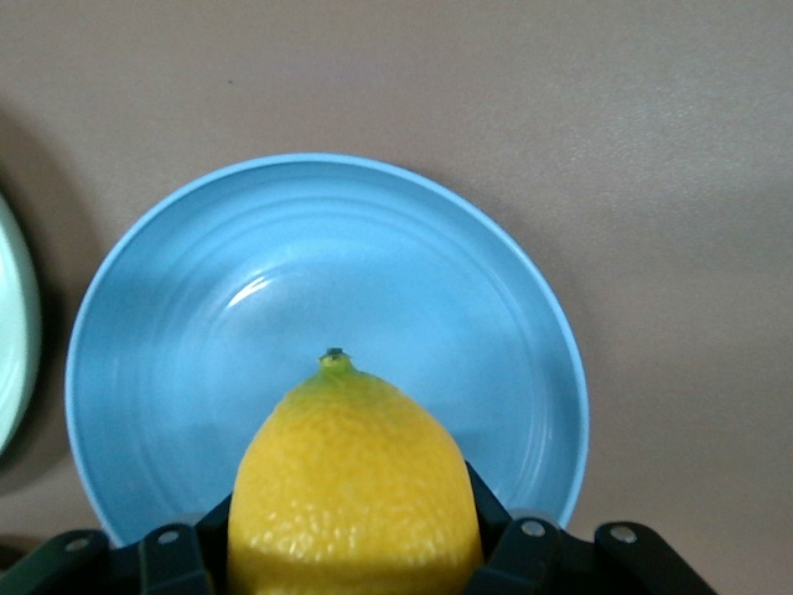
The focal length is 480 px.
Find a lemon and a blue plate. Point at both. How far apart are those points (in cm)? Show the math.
Lemon: pixel (353, 498), depth ~ 9.5 cm
Blue plate: pixel (281, 259), depth ~ 19.1 cm
Gap in the image plane ~ 6.7 cm
Depth gap = 19.1 - 9.5 = 9.6 cm
Total distance = sqrt(gap in the image plane**2 + depth gap**2) = sqrt(6.7**2 + 9.6**2) = 11.7 cm
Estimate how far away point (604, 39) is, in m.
0.174
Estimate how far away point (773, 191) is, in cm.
17.5
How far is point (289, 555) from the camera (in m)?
0.092
